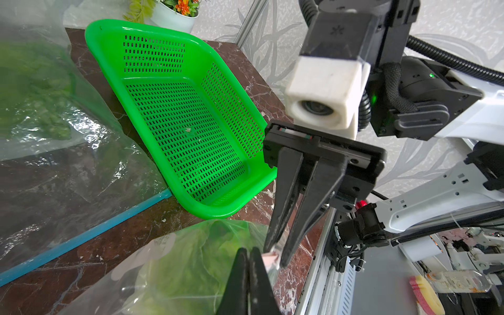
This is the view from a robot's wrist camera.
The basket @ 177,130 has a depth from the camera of thirty-nine centimetres.
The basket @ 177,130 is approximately thirty-eight centimetres in width.
